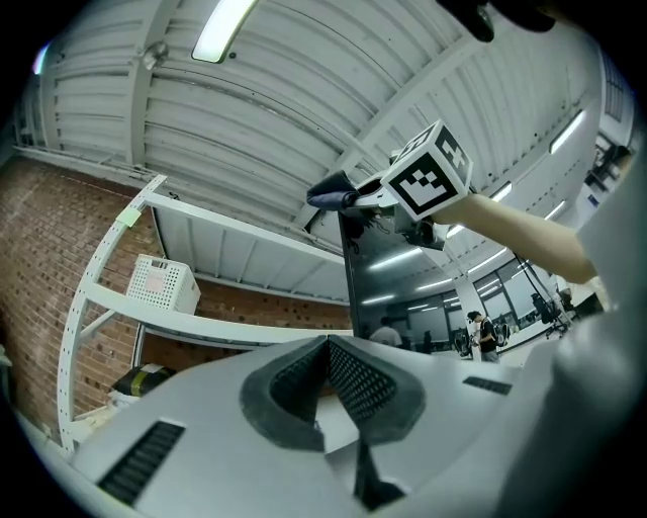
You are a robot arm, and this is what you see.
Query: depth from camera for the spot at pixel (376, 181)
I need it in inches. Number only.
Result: 9.1
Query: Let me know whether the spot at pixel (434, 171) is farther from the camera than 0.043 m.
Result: yes
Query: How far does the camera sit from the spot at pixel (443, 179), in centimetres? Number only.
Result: 10.5
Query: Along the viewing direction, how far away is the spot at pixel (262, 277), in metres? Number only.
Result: 1.001
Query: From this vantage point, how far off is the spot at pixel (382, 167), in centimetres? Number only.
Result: 116.3
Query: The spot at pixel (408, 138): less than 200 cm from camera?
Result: yes
